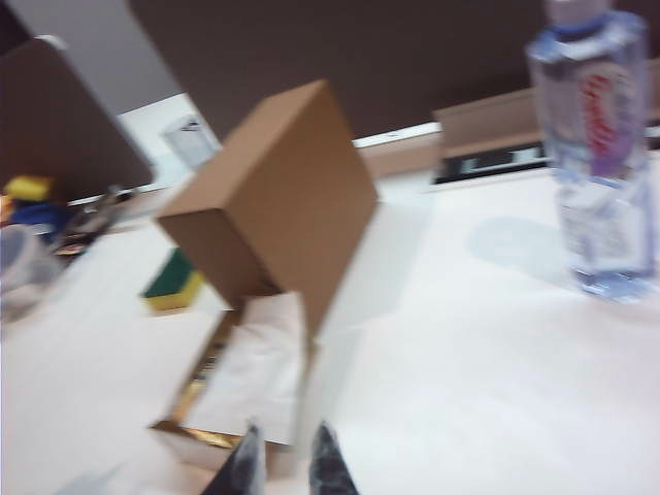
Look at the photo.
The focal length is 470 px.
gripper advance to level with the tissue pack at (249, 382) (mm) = 210
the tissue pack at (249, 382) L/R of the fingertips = left
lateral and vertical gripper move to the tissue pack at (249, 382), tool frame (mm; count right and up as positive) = [-68, -218]
